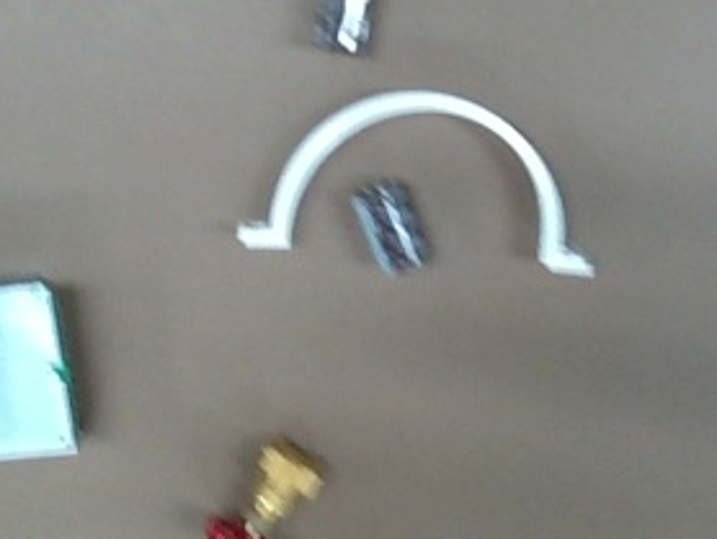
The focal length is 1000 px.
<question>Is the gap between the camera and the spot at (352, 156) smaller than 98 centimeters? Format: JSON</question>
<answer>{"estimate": true}</answer>
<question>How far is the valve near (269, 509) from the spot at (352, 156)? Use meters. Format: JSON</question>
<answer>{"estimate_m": 0.216}</answer>
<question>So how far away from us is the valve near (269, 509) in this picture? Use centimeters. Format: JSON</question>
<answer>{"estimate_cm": 60.0}</answer>
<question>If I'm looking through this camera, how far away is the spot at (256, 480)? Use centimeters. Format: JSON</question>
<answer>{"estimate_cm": 62.2}</answer>
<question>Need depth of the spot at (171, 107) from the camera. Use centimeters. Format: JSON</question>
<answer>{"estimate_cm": 56.7}</answer>
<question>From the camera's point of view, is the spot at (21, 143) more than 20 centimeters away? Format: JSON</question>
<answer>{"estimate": true}</answer>
